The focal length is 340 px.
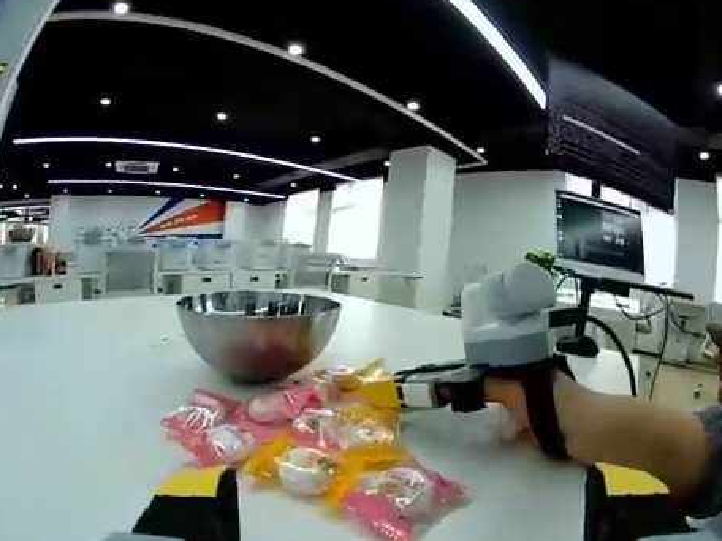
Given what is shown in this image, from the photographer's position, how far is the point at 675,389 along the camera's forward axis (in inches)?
76.36

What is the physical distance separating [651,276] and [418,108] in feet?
11.762

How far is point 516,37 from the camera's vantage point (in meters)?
1.997

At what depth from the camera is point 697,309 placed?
8.123ft

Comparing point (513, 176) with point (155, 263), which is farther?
point (513, 176)

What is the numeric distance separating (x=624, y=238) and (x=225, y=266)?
2.475 metres

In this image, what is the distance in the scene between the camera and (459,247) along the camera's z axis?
5298 millimetres

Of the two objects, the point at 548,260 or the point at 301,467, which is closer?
the point at 301,467

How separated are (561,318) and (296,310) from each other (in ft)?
1.081

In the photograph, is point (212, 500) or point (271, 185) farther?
point (271, 185)

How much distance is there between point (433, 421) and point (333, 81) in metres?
3.780

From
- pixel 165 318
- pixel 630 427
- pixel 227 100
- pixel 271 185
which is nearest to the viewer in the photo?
pixel 630 427

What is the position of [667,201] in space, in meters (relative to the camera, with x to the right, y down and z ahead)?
(0.997, -0.280, 0.750)

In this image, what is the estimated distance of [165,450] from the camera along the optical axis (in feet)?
0.649

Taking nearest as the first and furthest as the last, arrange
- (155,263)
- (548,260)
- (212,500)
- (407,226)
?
(212,500)
(155,263)
(548,260)
(407,226)

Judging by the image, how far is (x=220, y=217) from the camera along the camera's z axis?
6323 millimetres

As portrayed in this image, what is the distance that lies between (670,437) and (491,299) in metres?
0.173

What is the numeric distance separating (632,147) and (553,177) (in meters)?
4.261

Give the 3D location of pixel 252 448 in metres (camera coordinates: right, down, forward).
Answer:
(-0.080, 0.119, 0.200)

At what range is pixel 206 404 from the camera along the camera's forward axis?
249mm

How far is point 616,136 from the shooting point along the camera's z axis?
2.348 feet

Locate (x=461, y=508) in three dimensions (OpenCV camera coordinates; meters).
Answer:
(0.058, 0.146, 0.161)

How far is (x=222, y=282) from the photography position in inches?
93.89
